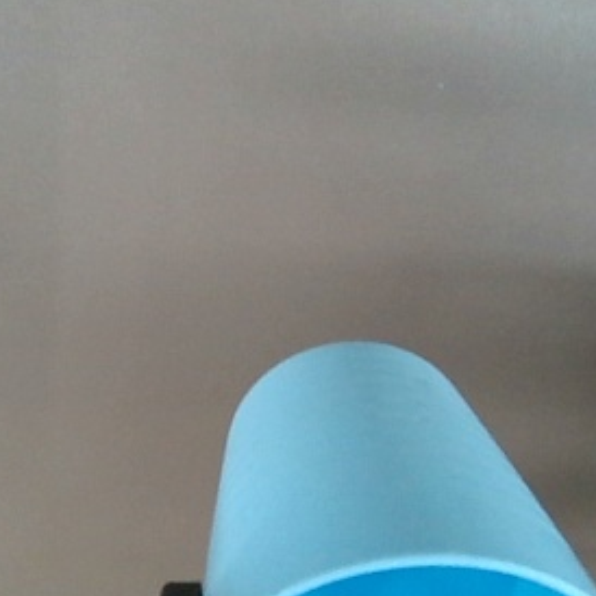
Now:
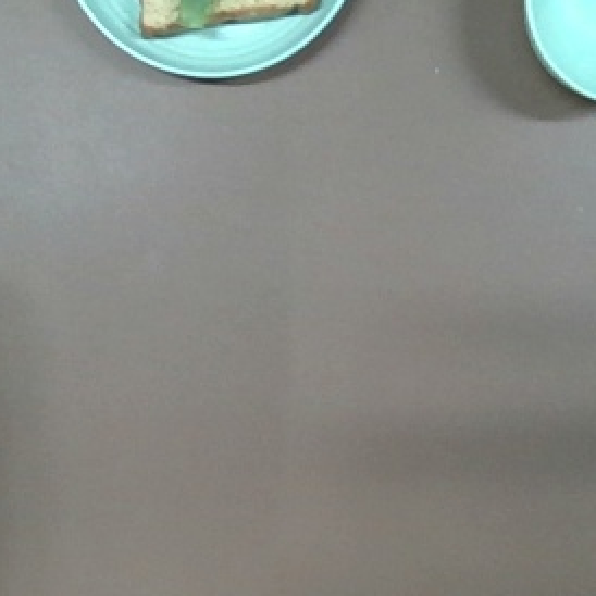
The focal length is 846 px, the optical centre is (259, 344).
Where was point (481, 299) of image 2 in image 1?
[308, 193]
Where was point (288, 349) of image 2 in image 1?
[57, 244]
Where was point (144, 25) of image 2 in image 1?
out of view
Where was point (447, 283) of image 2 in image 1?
[265, 171]
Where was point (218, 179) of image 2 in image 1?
out of view
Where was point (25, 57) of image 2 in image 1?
out of view
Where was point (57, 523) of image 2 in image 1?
out of view
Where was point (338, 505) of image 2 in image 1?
[121, 431]
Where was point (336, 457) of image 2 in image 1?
[118, 377]
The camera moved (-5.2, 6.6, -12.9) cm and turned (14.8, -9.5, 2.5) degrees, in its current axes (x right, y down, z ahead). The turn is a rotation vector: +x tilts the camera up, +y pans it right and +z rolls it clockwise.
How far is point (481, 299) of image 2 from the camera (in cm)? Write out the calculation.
Same point in image 1: (308, 193)
Lens distortion: small
Corrected for the turn = (308, 193) rotated by (-14.8, 9.5, -2.5) degrees = (449, 408)
Disparity in y = 408 - 299 = 109 px
Pixels from centre = 408 - 344 = 64 px
Depth = (focal length * move down - pixels from centre * move ahead) / disparity = (846 * 6.6 - 64 * (-12.9)) / 109 = (5583.6 - (-825.6)) / 109 = 6409.2 / 109 = 58.8 cm
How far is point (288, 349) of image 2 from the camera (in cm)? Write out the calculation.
Same point in image 1: (57, 244)
Lens distortion: small
Corrected for the turn = (57, 244) rotated by (-14.8, 9.5, -2.5) degrees = (202, 470)
Disparity in y = 470 - 349 = 121 px
Pixels from centre = 470 - 344 = 126 px
Depth = (focal length * move down - pixels from centre * move ahead) / disparity = (846 * 6.6 - 126 * (-12.9)) / 121 = (5583.6 - (-1625.4)) / 121 = 7209 / 121 = 59.6 cm
